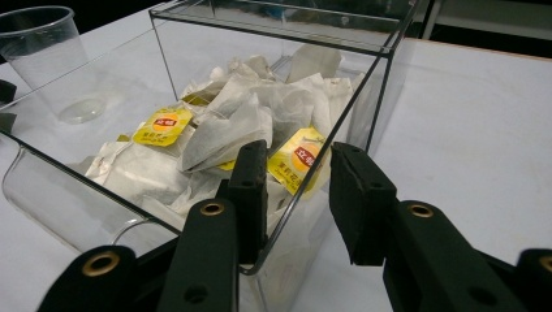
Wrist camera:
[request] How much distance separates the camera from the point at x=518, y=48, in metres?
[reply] It's about 1.623 metres away.
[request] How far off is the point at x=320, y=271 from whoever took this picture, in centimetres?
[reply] Somewhere near 16.8 centimetres.
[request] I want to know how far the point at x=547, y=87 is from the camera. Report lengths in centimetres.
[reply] Maybe 30.3 centimetres.
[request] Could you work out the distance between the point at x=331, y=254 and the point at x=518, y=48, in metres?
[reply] Looks like 2.112 metres.
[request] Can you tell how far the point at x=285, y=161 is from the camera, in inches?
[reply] Around 5.7 inches.
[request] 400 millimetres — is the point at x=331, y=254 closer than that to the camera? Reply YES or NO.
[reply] YES
